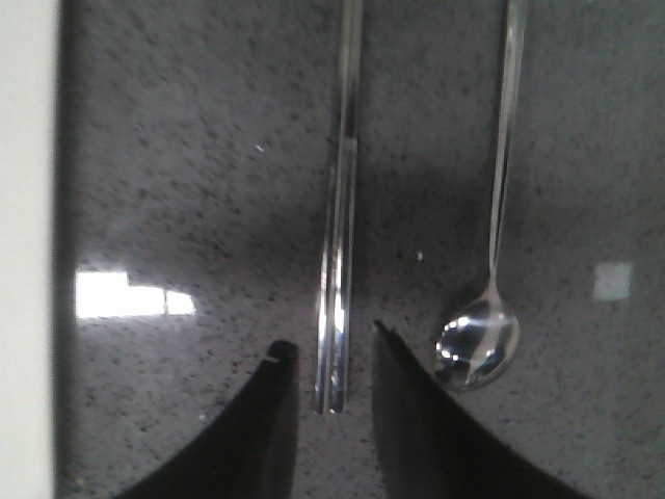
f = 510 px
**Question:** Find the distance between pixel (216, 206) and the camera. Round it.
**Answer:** 20 cm.

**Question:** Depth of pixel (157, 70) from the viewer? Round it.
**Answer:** 19 cm.

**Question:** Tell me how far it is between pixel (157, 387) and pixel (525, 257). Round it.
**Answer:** 16 cm.

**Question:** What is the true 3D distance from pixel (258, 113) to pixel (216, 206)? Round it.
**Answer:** 4 cm.

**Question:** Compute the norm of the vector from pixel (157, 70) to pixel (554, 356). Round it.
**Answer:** 20 cm.

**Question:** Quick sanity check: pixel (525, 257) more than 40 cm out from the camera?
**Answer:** No.

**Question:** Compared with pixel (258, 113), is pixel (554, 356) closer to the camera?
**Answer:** No.

